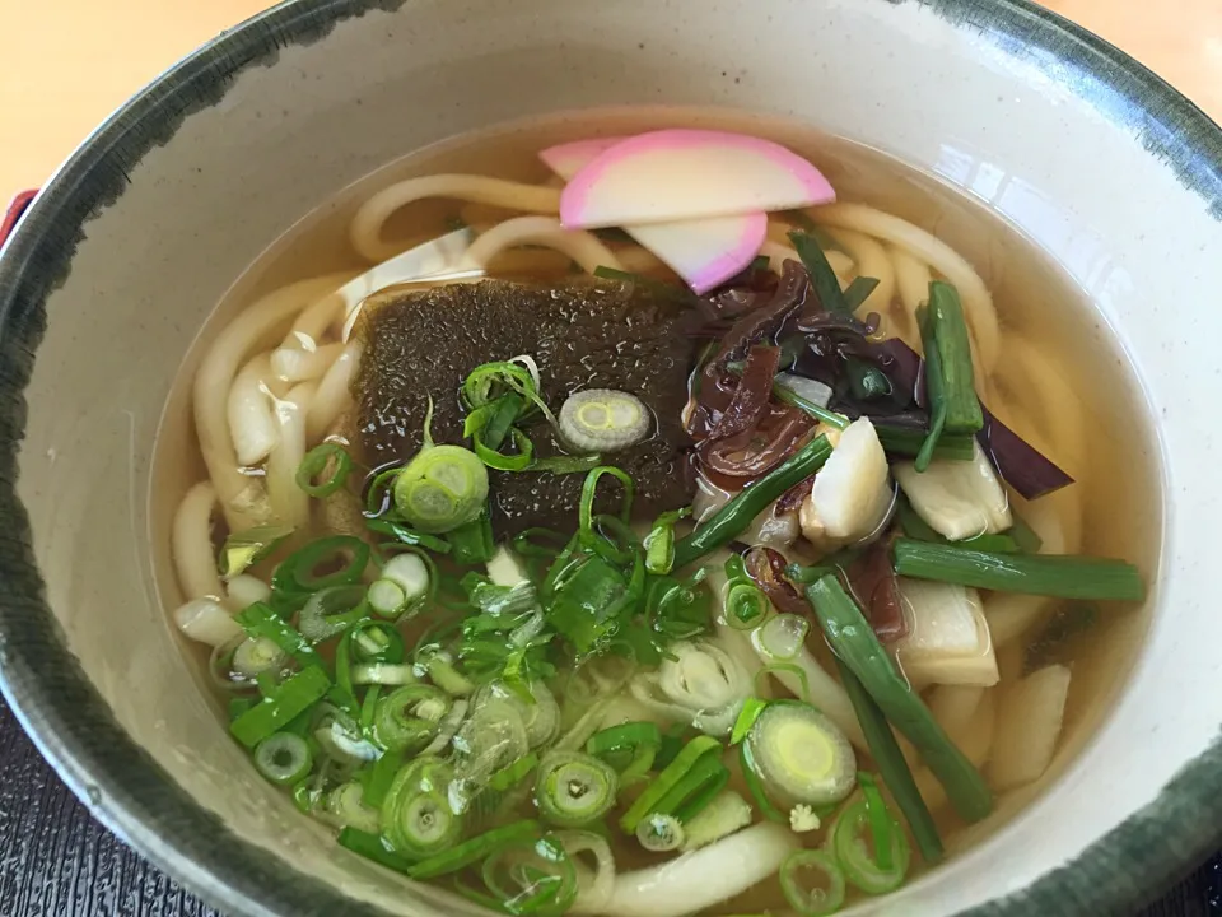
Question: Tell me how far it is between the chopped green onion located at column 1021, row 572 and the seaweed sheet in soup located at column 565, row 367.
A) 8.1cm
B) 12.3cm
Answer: A)

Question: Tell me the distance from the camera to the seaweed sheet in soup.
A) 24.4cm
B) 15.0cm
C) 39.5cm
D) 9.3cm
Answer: A)

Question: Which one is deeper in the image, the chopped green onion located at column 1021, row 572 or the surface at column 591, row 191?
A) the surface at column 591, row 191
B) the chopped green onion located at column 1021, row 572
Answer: A)

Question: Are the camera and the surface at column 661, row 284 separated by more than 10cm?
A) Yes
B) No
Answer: A)

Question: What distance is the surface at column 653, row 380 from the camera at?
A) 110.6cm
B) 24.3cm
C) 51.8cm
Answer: B)

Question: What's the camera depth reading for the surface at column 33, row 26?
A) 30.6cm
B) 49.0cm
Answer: A)

